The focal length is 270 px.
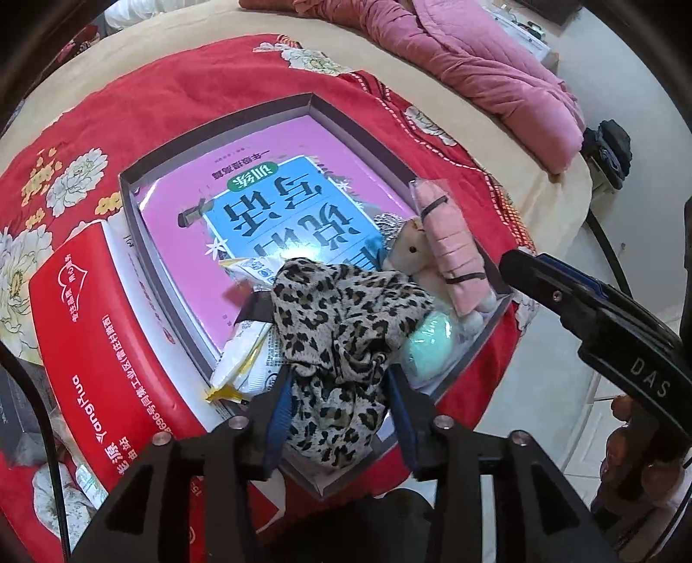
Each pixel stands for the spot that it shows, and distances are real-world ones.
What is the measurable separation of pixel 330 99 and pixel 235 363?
330 millimetres

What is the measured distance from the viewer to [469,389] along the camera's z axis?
0.21 m

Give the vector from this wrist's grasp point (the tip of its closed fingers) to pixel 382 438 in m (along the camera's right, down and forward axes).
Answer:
(0.026, 0.054, 0.027)

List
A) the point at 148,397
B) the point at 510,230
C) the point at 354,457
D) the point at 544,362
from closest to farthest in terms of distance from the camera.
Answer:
the point at 148,397
the point at 354,457
the point at 510,230
the point at 544,362

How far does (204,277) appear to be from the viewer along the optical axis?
0.18 m

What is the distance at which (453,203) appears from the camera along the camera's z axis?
0.17m

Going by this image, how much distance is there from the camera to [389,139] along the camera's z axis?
0.866 feet

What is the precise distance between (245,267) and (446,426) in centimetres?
13.3

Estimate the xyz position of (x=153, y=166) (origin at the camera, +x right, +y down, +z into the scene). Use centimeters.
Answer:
(-17.6, -12.6, 17.5)

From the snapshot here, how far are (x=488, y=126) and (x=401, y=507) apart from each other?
60.5 cm

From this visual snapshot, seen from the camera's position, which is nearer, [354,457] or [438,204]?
[354,457]

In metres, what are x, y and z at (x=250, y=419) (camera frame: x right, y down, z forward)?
(-0.031, 0.039, 0.079)

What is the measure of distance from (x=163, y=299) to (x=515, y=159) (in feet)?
1.77

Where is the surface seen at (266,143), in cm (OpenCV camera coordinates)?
(-7.8, -16.1, 22.5)

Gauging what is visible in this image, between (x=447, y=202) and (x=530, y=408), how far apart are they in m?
1.02

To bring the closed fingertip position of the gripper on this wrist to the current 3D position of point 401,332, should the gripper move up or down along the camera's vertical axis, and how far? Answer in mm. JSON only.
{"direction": "up", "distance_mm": 21}

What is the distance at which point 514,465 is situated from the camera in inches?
2.09

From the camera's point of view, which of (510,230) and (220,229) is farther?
(510,230)

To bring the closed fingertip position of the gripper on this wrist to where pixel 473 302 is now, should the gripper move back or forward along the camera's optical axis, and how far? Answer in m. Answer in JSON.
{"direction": "forward", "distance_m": 0.036}

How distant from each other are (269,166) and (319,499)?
266 mm

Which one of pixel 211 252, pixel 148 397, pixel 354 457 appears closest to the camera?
pixel 148 397

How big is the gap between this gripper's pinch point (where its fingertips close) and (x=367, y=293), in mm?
43

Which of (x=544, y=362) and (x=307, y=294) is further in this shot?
(x=544, y=362)

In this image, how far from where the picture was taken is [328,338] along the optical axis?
12.1 cm

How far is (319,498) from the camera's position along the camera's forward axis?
12.4cm

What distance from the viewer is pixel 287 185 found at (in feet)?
0.71

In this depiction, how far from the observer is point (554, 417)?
0.81m
